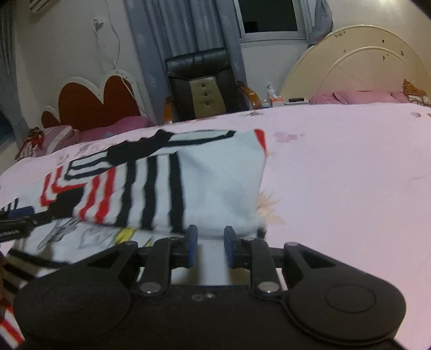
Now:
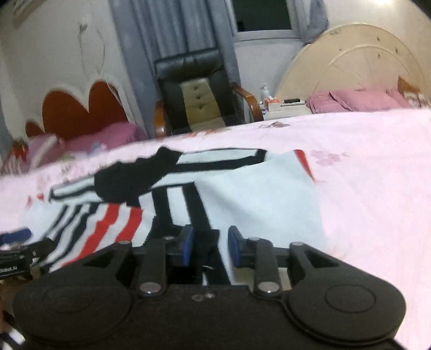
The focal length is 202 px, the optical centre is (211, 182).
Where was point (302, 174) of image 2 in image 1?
[255, 146]
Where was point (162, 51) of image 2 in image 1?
[173, 49]
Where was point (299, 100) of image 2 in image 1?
[303, 99]
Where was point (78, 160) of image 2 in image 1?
[93, 142]
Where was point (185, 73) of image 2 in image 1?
[194, 71]
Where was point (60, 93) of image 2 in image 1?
[76, 86]
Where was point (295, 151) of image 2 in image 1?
[254, 130]
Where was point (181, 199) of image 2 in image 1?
[166, 162]
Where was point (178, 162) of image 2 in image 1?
[169, 140]
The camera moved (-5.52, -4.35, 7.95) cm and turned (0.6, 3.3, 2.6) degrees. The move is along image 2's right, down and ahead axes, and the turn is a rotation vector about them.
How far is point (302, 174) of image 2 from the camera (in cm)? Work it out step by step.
In image 1: (255, 146)
Lens distortion: too large to triangulate
Estimated depth ~ 20.8 cm
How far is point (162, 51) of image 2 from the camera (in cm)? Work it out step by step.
In image 1: (173, 49)
Lens distortion: too large to triangulate
Estimated depth ~ 110.0 cm
